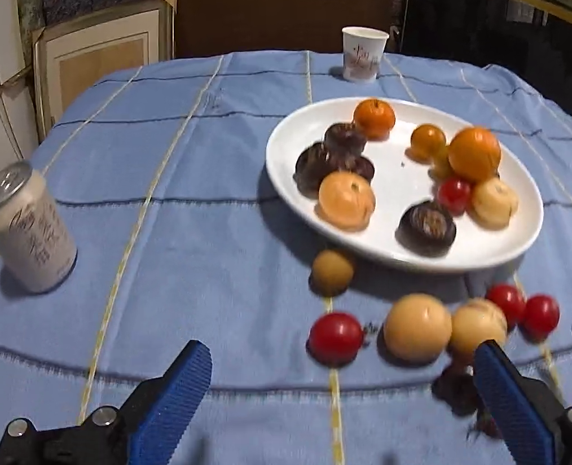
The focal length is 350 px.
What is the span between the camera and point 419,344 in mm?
177

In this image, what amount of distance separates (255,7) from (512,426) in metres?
1.36

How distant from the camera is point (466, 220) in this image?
269 millimetres

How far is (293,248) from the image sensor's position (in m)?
0.26

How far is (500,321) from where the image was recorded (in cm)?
17.6

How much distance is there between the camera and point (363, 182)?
25.5 cm

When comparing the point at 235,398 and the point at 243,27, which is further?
the point at 243,27

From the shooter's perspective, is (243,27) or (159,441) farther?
(243,27)

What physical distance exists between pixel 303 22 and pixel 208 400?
130.0cm

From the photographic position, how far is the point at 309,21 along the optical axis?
1.13 m

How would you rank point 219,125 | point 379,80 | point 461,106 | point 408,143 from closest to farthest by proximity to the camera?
point 408,143 → point 219,125 → point 461,106 → point 379,80

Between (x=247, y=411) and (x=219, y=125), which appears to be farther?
(x=219, y=125)

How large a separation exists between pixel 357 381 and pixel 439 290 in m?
0.09

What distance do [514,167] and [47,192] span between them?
420 mm

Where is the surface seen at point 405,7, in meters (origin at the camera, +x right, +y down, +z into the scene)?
(0.402, -0.843, 1.029)

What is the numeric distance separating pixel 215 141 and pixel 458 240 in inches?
10.50

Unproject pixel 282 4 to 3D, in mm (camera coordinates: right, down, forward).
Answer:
(-47, -841, 1088)

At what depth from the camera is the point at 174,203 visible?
0.978 ft

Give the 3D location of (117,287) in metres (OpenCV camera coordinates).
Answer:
(-0.128, 0.039, 0.236)

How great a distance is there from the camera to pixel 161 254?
257mm

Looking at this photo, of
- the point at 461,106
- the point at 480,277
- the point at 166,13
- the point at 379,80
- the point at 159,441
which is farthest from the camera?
the point at 166,13

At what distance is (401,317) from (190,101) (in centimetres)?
40.7

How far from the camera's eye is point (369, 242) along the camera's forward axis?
0.25 m
